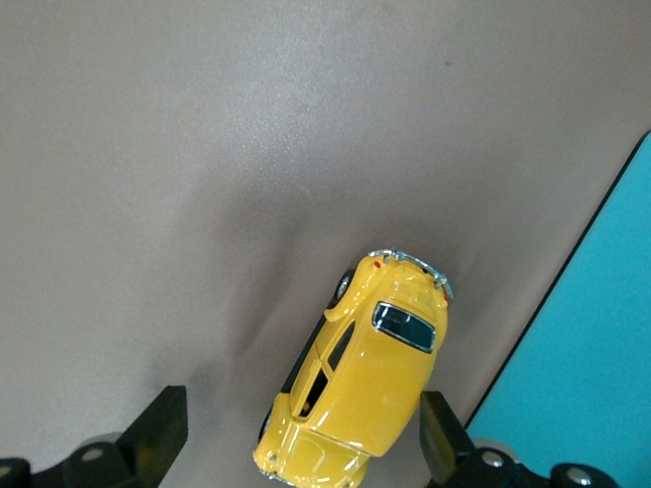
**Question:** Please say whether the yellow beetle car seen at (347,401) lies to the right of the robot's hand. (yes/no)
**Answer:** Yes

